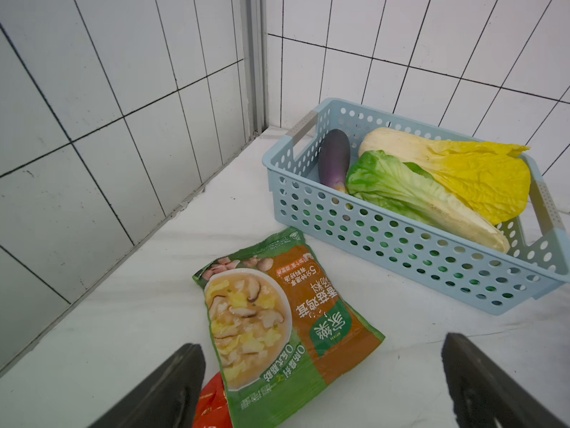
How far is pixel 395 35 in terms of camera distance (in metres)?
0.348

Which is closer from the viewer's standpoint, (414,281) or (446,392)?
(446,392)

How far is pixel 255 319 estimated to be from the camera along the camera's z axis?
0.659 ft

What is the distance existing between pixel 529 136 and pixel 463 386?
0.443 m

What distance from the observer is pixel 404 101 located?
387mm

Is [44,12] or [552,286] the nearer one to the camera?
[552,286]

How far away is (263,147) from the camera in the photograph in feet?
1.446

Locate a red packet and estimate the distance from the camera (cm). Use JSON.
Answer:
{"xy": [213, 400], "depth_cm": 16.7}

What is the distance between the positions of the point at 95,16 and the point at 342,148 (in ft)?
0.938

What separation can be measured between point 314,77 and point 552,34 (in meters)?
0.327

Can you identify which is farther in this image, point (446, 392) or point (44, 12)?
point (44, 12)

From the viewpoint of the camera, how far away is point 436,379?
18.9 cm

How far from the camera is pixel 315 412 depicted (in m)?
0.175

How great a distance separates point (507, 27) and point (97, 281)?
60.0cm

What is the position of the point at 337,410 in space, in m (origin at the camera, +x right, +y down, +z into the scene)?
(0.040, 0.138, 0.176)

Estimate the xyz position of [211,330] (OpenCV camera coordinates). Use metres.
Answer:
(-0.057, 0.087, 0.197)

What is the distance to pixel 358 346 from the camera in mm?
193

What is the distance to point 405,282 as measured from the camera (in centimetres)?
24.5
